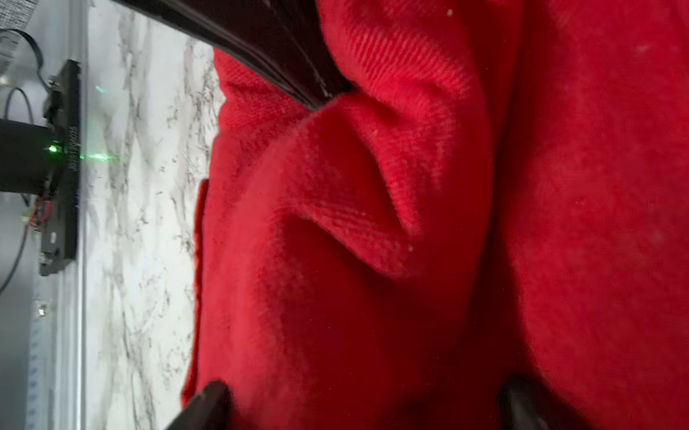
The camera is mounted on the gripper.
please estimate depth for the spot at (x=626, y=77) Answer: ~7.7 cm
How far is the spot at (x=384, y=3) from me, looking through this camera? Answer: ~8.2 cm
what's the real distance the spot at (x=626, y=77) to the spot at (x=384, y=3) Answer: ~5.3 cm
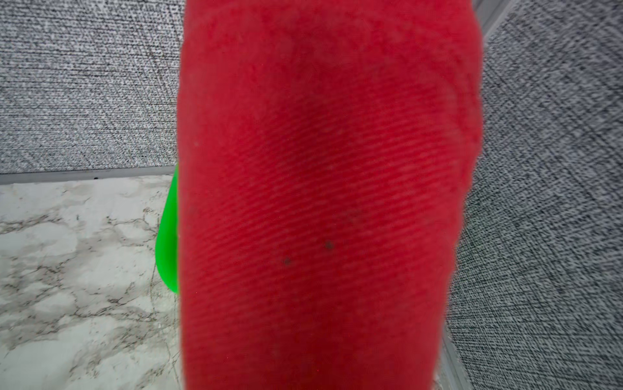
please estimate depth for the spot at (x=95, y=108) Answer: ~31.5 cm
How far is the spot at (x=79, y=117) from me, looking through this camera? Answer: ~31.9 cm
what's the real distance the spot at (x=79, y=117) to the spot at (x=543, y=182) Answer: ~60.9 cm
